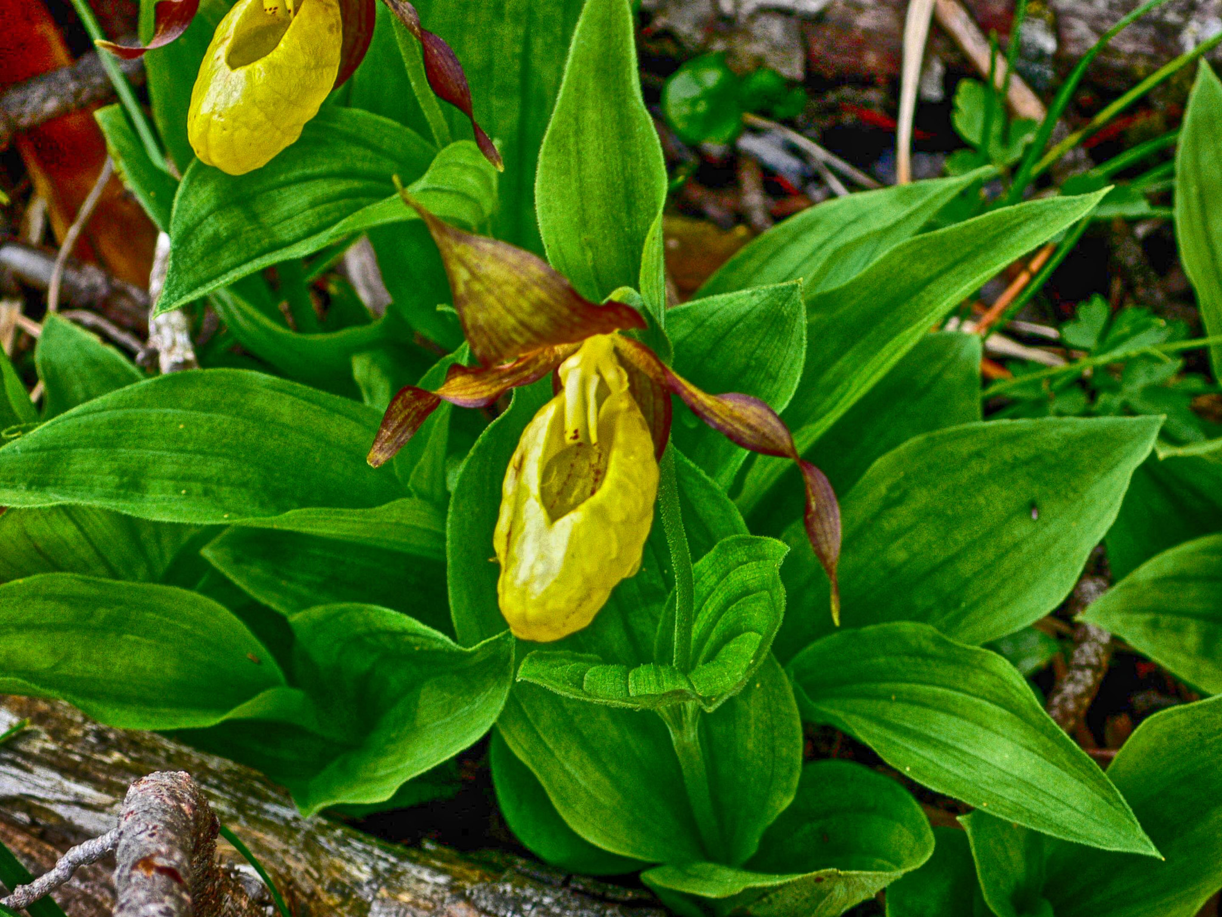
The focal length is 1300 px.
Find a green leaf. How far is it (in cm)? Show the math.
Pixel: (974, 527)
Edges: (791, 612), (1157, 431)
Apparent size = sqrt((1157 - 791)**2 + (612 - 431)**2) = 408 px
Physical size ~ 5.8 cm
Distance from the camera = focal length * physical size / apparent size = 1300 * 5.8 / 408 = 18.5 cm
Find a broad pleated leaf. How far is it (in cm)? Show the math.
Pixel: (962, 729)
Edges: (815, 645), (1153, 846)
Apparent size = sqrt((1153 - 815)**2 + (846 - 645)**2) = 393 px
Physical size ~ 5.2 cm
Distance from the camera = focal length * physical size / apparent size = 1300 * 5.2 / 393 = 17.2 cm
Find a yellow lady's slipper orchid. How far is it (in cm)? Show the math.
Pixel: (578, 434)
Edges: (406, 196), (835, 618)
Apparent size = sqrt((835 - 406)**2 + (618 - 196)**2) = 602 px
Physical size ~ 6.5 cm
Distance from the camera = focal length * physical size / apparent size = 1300 * 6.5 / 602 = 14.0 cm
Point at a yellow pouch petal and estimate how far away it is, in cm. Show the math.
Pixel: (574, 500)
Edges: (543, 640), (606, 337)
Apparent size = sqrt((606 - 543)**2 + (640 - 337)**2) = 309 px
Physical size ~ 3.4 cm
Distance from the camera = focal length * physical size / apparent size = 1300 * 3.4 / 309 = 14.3 cm
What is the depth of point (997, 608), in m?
0.185
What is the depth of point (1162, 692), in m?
0.228
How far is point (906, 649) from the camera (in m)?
0.180
